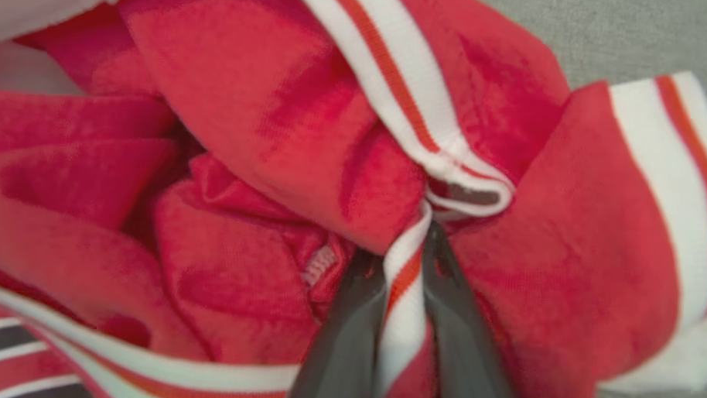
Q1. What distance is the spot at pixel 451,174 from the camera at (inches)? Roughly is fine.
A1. 3

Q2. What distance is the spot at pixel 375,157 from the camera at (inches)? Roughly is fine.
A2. 4

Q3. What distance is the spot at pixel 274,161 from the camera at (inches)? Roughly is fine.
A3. 3

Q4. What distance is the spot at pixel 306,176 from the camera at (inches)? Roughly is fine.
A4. 3

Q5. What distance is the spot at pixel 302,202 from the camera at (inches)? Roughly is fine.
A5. 3

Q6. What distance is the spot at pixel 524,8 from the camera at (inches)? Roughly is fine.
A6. 6

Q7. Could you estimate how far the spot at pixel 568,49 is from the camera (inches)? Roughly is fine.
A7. 5

